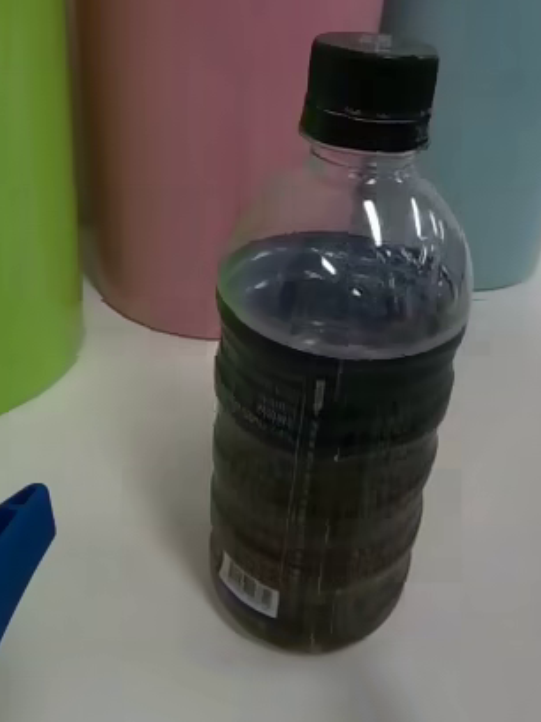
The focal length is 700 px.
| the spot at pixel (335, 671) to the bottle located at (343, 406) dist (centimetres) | 10.3 |
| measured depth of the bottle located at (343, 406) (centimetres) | 17.1 |
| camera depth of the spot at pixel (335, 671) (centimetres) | 22.7 |
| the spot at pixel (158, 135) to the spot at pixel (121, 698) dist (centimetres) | 22.6 |
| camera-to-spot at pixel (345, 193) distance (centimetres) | 16.3 |
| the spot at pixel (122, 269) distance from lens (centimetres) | 37.4 |
